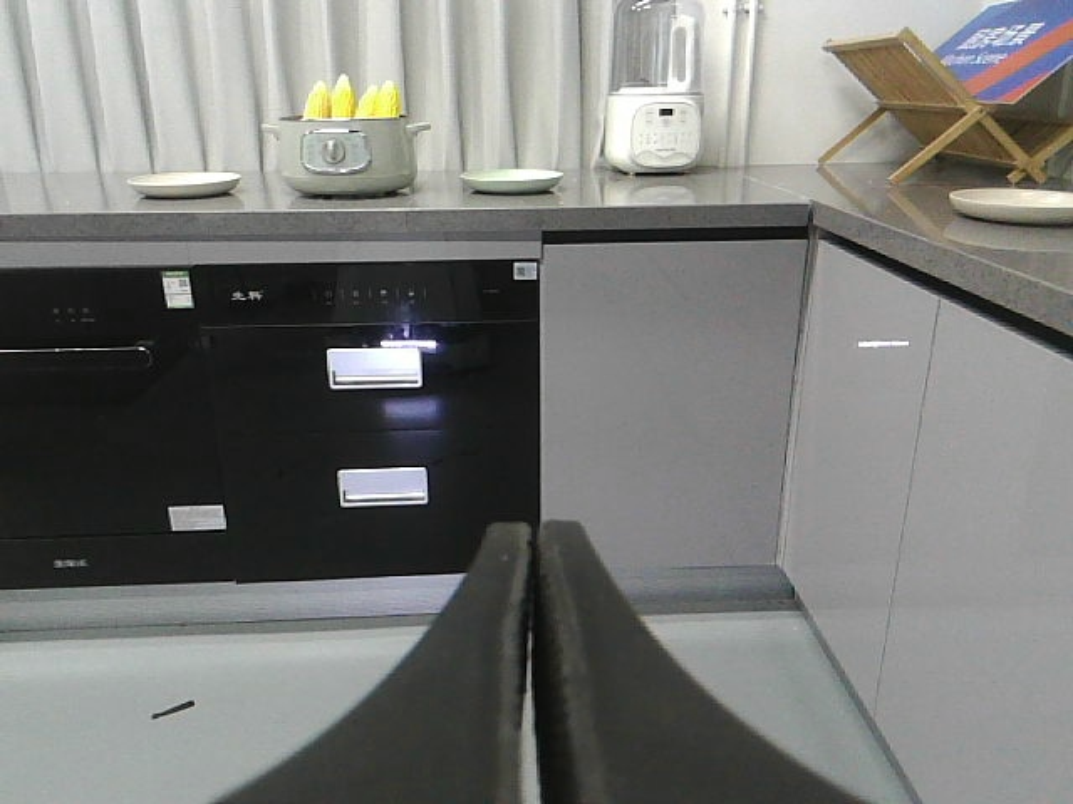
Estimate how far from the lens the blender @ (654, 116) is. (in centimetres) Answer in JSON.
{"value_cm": 176.1}

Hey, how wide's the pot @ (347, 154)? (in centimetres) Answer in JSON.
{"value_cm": 12.4}

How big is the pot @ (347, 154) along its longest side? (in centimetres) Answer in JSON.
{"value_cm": 23.6}

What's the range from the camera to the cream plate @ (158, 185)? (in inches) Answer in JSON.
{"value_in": 58.5}

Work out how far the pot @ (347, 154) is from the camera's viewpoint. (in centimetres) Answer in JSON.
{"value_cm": 144.3}

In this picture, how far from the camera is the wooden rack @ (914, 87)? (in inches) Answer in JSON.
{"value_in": 64.6}

